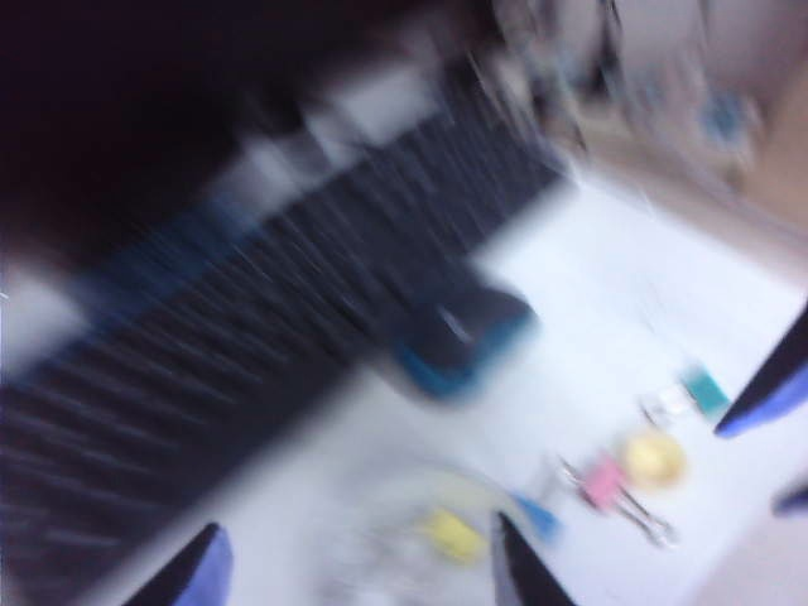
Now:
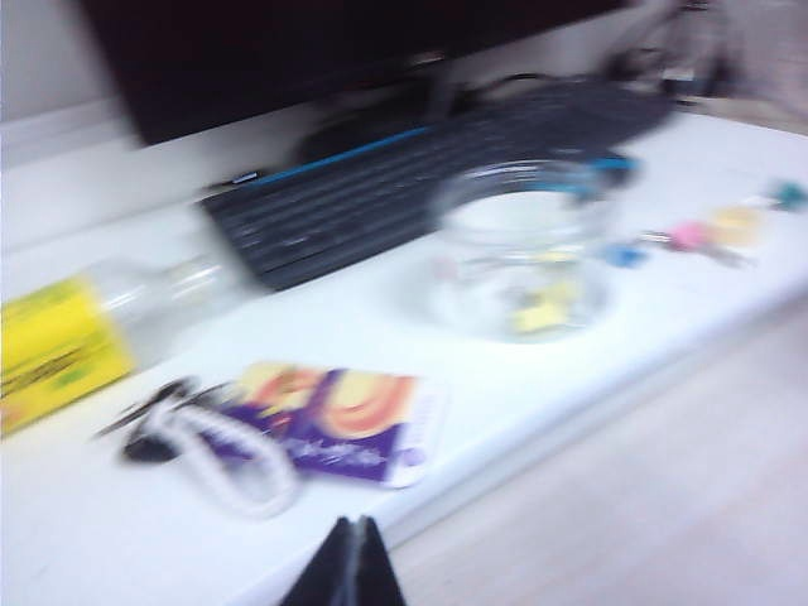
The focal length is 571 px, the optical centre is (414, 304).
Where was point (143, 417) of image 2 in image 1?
out of view
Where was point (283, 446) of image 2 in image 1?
out of view
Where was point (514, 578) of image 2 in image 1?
out of view
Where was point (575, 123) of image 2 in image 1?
[448, 219]
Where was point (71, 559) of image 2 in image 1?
out of view
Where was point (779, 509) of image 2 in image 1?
out of view
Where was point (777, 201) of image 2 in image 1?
[689, 396]
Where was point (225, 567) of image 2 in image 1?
out of view
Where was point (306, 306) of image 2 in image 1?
out of view
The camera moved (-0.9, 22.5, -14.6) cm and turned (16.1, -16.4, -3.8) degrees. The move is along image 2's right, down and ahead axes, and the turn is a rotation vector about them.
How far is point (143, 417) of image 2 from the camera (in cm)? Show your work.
In image 1: out of view, so can't triangulate
Depth ≈ 28.4 cm
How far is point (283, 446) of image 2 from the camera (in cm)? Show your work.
In image 1: out of view, so can't triangulate
Depth ≈ 26.6 cm
